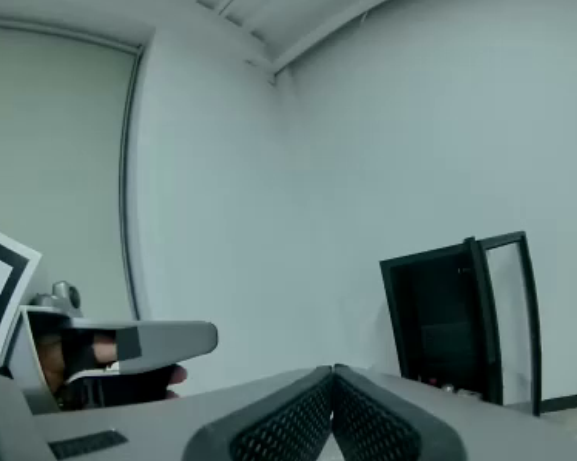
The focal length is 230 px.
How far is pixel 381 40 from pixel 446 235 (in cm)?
131.4

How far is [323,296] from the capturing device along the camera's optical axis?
1.490 metres

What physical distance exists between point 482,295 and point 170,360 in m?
0.849

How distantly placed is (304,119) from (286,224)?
787mm

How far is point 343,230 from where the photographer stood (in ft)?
4.593

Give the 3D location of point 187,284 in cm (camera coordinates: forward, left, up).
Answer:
(95.1, 42.6, -21.9)

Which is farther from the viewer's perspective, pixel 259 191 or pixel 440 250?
pixel 259 191

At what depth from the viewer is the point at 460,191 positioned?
95.3cm

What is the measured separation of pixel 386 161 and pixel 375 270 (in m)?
0.636

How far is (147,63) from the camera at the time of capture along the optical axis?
3.311 ft

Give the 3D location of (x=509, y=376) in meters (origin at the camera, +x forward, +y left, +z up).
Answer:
(0.746, -1.131, -0.779)

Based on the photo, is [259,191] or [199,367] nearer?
[199,367]

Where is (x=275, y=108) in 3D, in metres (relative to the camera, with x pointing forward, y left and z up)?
(1.646, 0.118, 0.897)

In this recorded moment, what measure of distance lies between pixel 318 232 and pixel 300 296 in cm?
43.8

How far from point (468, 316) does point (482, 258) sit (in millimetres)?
465

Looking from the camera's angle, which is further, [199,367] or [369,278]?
[369,278]

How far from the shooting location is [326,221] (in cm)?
148.1

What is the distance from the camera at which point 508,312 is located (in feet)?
2.608

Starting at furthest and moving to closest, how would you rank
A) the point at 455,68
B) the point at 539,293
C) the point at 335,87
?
the point at 335,87
the point at 455,68
the point at 539,293

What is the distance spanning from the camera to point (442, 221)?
40.02 inches

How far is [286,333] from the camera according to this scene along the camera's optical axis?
122.5cm

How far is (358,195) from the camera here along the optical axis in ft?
4.371

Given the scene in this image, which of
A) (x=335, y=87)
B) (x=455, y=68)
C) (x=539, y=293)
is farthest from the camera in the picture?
(x=335, y=87)
